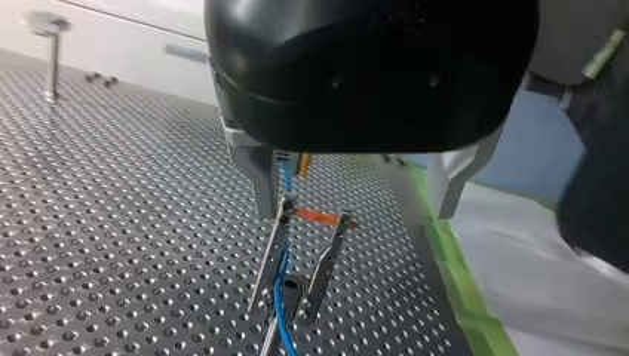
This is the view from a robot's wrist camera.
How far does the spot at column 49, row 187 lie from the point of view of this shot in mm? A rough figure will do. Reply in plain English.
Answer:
Somewhere near 442 mm.
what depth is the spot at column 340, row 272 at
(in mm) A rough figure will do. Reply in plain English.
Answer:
It's about 455 mm away.
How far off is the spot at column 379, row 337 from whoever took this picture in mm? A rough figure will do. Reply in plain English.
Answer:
383 mm, roughly.
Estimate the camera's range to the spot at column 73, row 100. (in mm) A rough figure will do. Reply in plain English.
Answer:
The spot at column 73, row 100 sits about 656 mm away.
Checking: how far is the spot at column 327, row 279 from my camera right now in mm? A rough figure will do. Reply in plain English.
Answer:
Approximately 205 mm.
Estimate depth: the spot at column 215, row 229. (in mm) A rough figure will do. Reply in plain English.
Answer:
Looks like 459 mm.
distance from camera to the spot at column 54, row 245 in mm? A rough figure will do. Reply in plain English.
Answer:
372 mm, roughly.
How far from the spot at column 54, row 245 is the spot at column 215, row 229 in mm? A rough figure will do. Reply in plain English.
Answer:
Around 142 mm, point to point.
